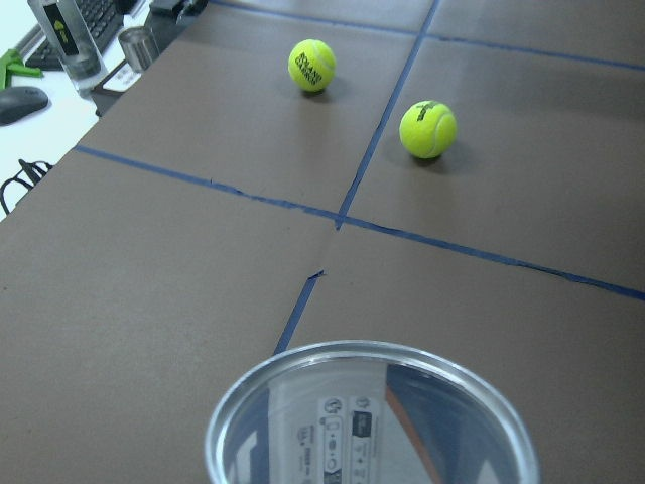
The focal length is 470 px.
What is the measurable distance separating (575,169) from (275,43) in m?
0.505

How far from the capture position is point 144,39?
2.602ft

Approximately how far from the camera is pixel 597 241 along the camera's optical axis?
50.8cm

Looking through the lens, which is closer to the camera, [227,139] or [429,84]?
[227,139]

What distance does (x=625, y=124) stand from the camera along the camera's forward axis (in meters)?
0.617

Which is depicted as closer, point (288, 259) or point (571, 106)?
point (288, 259)

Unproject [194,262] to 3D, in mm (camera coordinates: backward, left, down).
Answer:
(-525, 144, 20)

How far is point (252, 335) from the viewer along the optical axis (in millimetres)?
467

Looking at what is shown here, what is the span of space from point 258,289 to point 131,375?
14.7 centimetres

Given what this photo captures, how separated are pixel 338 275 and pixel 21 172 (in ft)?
1.941

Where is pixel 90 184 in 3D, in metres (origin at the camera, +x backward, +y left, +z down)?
(-0.610, 0.303, -0.079)

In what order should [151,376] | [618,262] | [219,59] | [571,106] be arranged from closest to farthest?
[151,376] → [618,262] → [571,106] → [219,59]

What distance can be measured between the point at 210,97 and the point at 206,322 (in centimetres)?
38.2

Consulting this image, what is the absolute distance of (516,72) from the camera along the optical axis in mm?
699

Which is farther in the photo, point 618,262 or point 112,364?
point 618,262

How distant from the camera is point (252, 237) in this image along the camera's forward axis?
54.2 centimetres

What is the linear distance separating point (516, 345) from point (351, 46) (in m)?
0.546

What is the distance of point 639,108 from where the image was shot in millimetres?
634

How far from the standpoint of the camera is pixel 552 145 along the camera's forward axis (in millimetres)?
601

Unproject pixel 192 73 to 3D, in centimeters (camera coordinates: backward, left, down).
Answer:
(-74.9, 20.8, -27.4)

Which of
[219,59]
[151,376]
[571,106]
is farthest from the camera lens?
[219,59]

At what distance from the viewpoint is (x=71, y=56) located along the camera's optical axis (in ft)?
2.666

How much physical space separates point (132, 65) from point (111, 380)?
58.3cm
